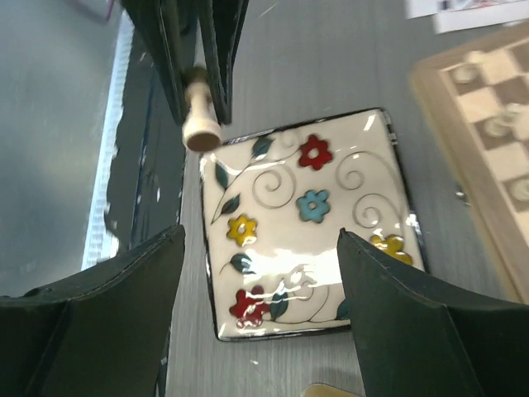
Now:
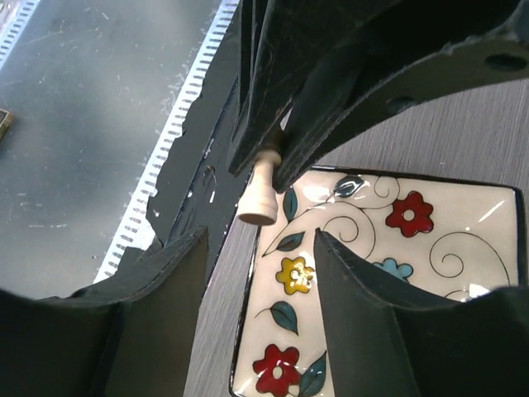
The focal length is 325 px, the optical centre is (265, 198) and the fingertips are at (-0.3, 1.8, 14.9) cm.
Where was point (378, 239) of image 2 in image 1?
[297, 179]
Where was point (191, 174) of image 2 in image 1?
[134, 183]
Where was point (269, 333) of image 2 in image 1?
[235, 282]
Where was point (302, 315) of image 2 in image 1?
[257, 258]
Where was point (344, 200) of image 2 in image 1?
[262, 159]
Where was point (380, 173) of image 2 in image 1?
[283, 128]
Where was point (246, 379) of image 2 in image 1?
[227, 324]
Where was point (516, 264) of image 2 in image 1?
[396, 161]
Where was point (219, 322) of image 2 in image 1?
[194, 292]
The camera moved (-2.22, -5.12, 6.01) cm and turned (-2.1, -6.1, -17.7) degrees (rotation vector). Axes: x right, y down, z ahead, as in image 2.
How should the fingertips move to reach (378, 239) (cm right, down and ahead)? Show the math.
Match in image 1: (297, 179)
Lens distortion: small
Without the rotation = (297, 179) rotated by (2.1, 6.1, 17.7) degrees = (338, 183)
Parallax in y = 183 - 239 = -56 px
Pixels from centre = 183 - 198 = -15 px
Depth = (focal length × move down - pixels from centre × move ahead) / parallax = (325 × (-5.12) - (-15) × 6.01) / (-56) = (-1664 - (-90.15)) / (-56) = -1573.85 / (-56) = 28.1 cm
Right of the camera = (x - centre x) × depth / focal length = (378 - 265) × 28.1 / 325 = 9.8 cm
Down from the camera = (y - centre y) × depth / focal length = (239 - 198) × 28.1 / 325 = 3.5 cm
From the fingertips = (right, down, depth) - fingertips = (9.8, 3.5, 28.1) - (-0.3, 1.8, 14.9) = (10.1, 1.7, 13.2) cm
Would closing now pinch that exact spot? no
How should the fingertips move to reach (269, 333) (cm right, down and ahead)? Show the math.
Match in image 1: (235, 282)
Lens distortion: small
Without the rotation = (235, 282) rotated by (2.1, 6.1, 17.7) degrees = (247, 261)
Parallax in y = 261 - 333 = -72 px
Pixels from centre = 261 - 198 = 63 px
Depth = (focal length × move down - pixels from centre × move ahead) / parallax = (325 × (-5.12) - 63 × 6.01) / (-72) = (-1664 - 378.63) / (-72) = -2042.63 / (-72) = 28.4 cm
Right of the camera ≈ 0.4 cm
Down from the camera ≈ 11.9 cm
From the fingertips = (right, down, depth) - fingertips = (0.4, 11.9, 28.4) - (-0.3, 1.8, 14.9) = (0.7, 10.1, 13.5) cm
Would closing now pinch that exact spot? no
